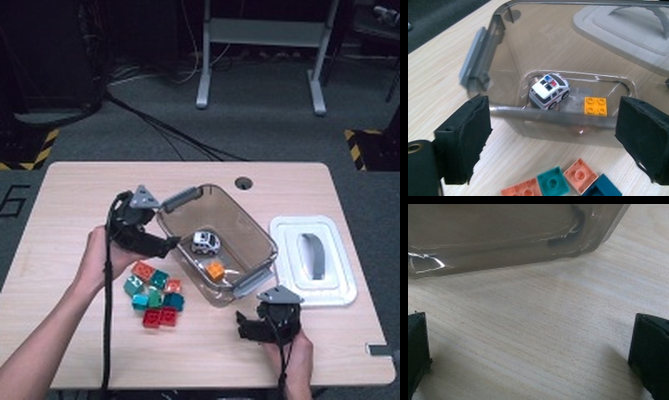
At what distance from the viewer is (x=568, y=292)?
121 millimetres

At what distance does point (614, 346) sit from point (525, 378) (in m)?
0.040

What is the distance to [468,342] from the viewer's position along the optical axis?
10.3 cm

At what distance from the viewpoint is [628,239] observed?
0.467 ft

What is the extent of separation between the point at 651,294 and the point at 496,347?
76mm

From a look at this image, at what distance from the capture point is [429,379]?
93 mm

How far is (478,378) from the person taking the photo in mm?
96

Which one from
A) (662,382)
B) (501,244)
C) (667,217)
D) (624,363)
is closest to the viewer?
(662,382)

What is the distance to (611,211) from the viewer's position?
0.492 ft

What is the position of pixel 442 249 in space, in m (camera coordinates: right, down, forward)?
(-0.049, -0.026, 0.123)

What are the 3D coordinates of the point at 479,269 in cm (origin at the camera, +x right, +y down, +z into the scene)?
(-2.9, -1.6, 12.1)

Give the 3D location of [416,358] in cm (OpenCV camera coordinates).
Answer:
(-3.8, 1.8, 7.5)

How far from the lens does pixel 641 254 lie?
138mm

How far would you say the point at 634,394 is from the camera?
10.1 cm

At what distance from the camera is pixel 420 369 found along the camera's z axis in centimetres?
7.7

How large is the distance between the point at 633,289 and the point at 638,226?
43 mm

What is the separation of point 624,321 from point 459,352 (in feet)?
0.239

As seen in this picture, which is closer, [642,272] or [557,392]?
[557,392]

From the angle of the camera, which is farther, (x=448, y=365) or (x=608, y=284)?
(x=608, y=284)

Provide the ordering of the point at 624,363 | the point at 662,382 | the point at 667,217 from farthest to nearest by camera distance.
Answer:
the point at 667,217
the point at 624,363
the point at 662,382

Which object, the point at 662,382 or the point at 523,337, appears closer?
the point at 662,382

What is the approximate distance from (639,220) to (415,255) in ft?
0.403

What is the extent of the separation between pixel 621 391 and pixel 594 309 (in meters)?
0.037
